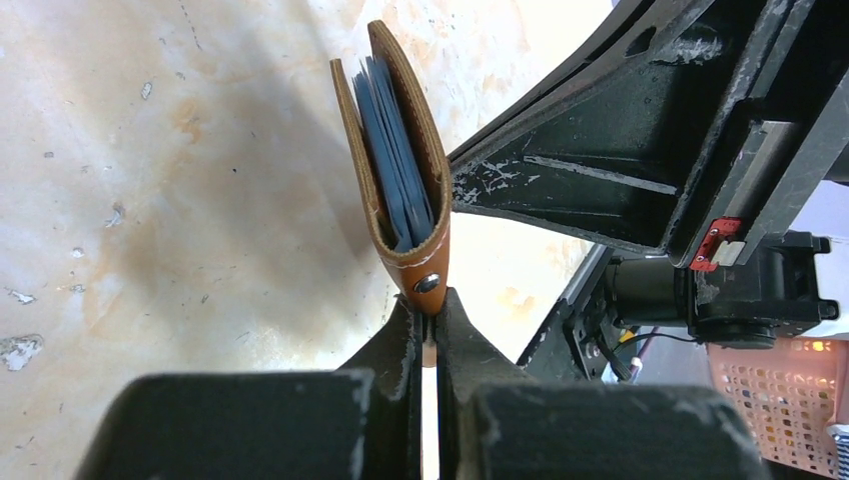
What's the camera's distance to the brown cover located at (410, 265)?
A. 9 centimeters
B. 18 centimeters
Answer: A.
